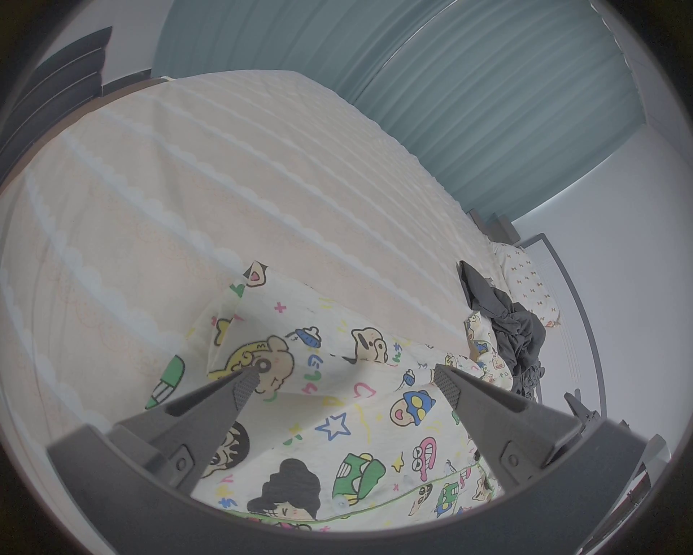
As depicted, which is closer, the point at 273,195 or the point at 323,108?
the point at 273,195

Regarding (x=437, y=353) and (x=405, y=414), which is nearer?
(x=405, y=414)

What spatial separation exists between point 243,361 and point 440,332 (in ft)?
0.912

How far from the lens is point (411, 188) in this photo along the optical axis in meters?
0.520

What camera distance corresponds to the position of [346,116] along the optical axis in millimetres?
549

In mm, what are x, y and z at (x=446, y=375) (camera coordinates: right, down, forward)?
(49, 48, 78)

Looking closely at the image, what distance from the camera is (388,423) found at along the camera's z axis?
147 mm

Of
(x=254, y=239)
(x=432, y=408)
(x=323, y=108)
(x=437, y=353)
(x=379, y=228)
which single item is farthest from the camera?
(x=323, y=108)

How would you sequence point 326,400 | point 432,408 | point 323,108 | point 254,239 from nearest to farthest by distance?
1. point 326,400
2. point 254,239
3. point 432,408
4. point 323,108

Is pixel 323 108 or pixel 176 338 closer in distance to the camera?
pixel 176 338

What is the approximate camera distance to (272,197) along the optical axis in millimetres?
193

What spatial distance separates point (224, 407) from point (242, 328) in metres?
0.051

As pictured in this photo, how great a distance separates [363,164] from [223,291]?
1.299 feet

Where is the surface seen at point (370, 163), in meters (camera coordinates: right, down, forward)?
(0.063, -0.284, 0.421)

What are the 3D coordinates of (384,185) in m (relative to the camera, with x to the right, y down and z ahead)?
(0.091, -0.211, 0.400)

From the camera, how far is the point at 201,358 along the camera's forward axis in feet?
0.304

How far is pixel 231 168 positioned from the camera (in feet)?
0.577

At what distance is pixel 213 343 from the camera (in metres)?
0.095

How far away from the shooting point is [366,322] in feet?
0.569

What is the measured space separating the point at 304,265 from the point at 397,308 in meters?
0.130

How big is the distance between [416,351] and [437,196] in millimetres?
750

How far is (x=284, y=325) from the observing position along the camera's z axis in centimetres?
12.2

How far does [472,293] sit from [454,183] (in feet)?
4.086
